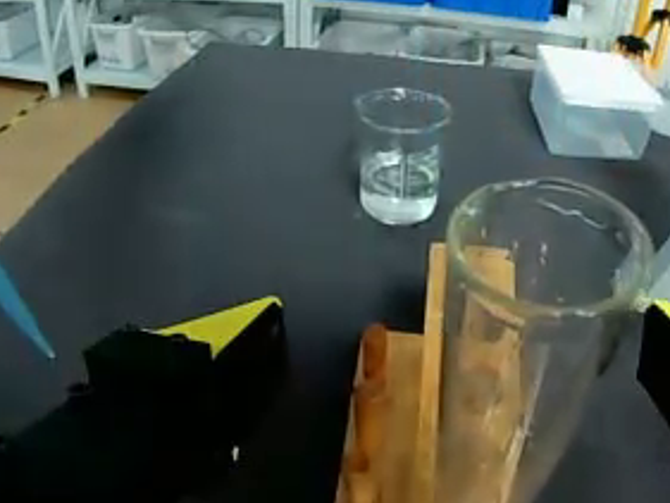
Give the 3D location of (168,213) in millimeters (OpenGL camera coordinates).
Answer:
(-131, 24, -379)

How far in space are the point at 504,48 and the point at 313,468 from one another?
206.3 cm

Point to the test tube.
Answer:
(518, 361)

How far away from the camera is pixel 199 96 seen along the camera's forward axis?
525 millimetres

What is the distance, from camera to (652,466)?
208mm

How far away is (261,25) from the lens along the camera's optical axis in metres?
1.936

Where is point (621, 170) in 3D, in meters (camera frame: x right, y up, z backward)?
(0.263, 0.068, -0.408)

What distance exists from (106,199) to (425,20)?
1859mm

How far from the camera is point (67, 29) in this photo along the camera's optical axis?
7.233ft

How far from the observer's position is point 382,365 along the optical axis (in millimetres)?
212

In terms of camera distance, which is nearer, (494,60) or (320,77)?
(320,77)

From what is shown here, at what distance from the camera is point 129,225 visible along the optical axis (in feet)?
1.207

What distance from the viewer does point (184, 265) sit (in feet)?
1.113

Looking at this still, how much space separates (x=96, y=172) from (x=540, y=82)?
0.448 m

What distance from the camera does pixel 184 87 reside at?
54.7cm

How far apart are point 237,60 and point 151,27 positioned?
171.1 cm

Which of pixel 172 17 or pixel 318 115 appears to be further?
pixel 172 17

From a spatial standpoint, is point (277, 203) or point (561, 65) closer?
point (277, 203)
